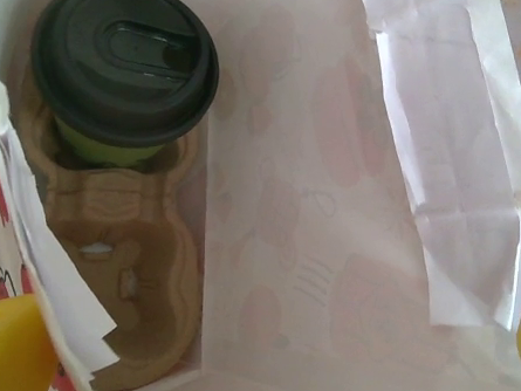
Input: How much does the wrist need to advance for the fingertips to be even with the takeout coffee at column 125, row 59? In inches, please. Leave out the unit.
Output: 5.5
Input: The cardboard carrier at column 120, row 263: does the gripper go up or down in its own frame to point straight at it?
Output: down
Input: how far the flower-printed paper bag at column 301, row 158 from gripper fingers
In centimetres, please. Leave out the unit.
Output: 13.3
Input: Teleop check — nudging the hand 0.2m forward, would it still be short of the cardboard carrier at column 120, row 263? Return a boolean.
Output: false
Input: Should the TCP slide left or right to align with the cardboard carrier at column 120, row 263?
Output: left
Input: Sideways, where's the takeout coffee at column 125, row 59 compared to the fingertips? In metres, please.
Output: 0.076 left
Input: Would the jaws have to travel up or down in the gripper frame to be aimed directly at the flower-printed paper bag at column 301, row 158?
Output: down
